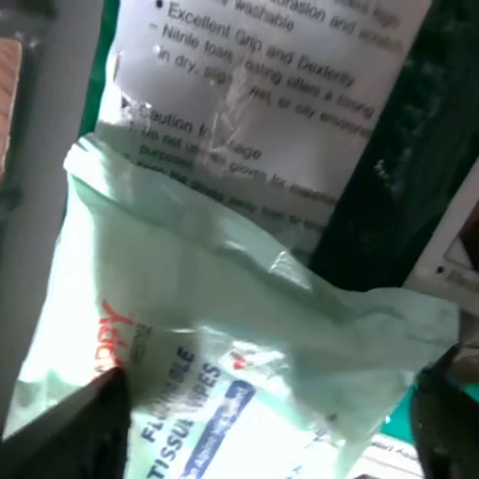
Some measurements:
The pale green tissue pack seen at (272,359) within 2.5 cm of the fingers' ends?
Yes
